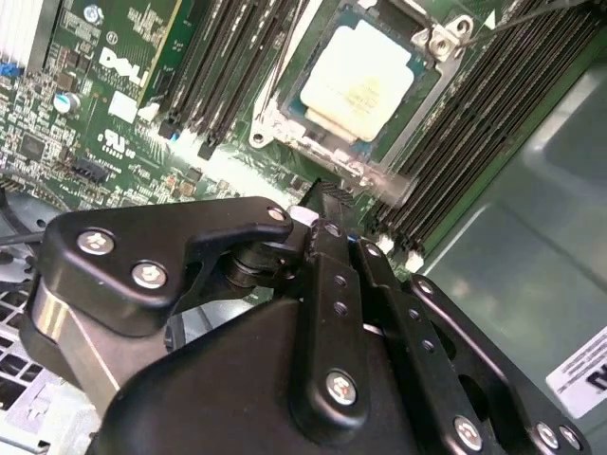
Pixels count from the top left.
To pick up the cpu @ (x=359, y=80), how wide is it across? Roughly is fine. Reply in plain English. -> The true width of the cpu @ (x=359, y=80) is 4 cm.
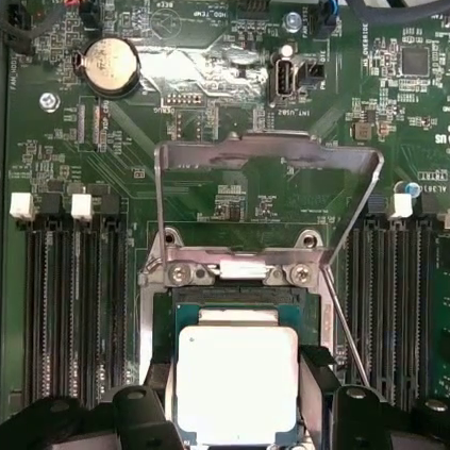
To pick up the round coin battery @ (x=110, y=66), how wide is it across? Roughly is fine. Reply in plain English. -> The true width of the round coin battery @ (x=110, y=66) is 2 cm.
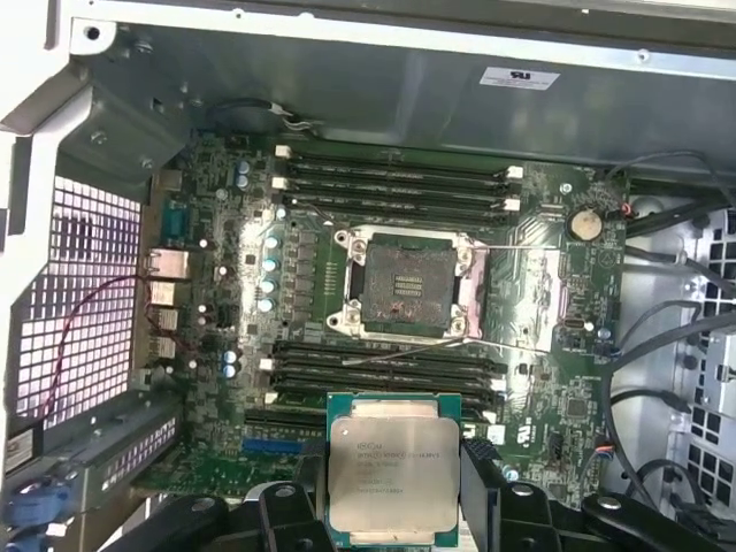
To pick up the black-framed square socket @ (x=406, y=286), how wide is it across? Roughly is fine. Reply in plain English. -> The true width of the black-framed square socket @ (x=406, y=286) is 9 cm.
